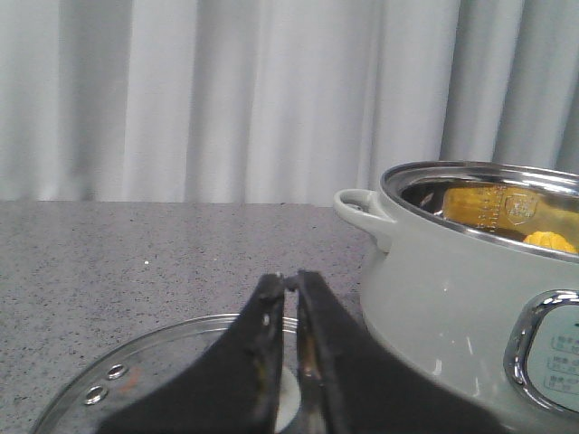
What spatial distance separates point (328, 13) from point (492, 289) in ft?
1.626

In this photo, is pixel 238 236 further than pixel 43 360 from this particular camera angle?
Yes

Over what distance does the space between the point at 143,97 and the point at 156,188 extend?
0.136 m

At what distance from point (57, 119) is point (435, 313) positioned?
0.565 m

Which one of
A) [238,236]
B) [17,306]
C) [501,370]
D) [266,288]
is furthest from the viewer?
[238,236]

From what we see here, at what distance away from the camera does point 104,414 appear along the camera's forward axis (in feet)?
0.942

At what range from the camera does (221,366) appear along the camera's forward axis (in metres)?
0.070

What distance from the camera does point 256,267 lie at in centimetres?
50.2

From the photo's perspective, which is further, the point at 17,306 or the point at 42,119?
the point at 42,119

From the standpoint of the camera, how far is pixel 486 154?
2.430 ft

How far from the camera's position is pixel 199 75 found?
2.117ft

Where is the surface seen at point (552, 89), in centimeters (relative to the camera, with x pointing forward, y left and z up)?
(74.0, -43.1, 18.1)

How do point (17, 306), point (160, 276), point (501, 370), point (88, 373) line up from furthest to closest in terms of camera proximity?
1. point (160, 276)
2. point (17, 306)
3. point (88, 373)
4. point (501, 370)

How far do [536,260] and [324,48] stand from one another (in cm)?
48.5

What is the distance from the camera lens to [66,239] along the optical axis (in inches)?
21.25

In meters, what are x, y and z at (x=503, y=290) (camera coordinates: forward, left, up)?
(0.253, -0.120, -0.052)

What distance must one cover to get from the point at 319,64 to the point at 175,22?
0.683 feet

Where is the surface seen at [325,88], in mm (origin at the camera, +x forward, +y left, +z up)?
(663, -52, 165)

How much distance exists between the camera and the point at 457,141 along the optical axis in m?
0.747

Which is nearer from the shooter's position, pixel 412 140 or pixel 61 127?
pixel 61 127

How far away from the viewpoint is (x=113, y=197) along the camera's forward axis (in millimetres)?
680

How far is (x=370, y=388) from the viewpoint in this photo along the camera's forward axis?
0.063 m

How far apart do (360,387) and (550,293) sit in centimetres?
22.2
